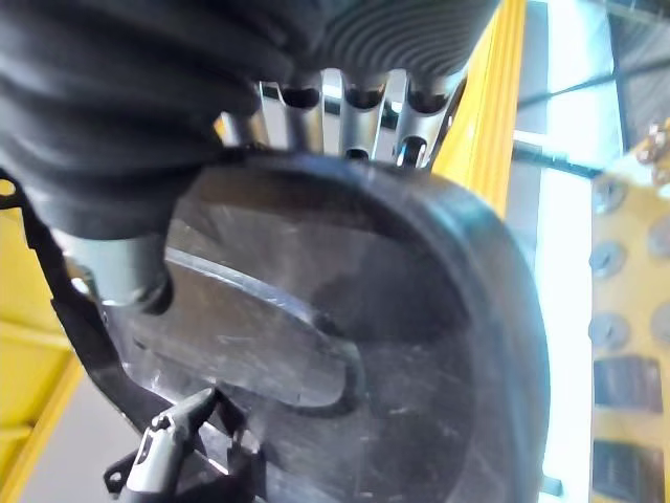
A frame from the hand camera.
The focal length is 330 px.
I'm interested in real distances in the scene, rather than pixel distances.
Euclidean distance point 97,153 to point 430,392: 11.4 centimetres
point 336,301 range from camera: 11.2 centimetres
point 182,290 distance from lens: 15.0 centimetres
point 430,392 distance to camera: 11.4 centimetres
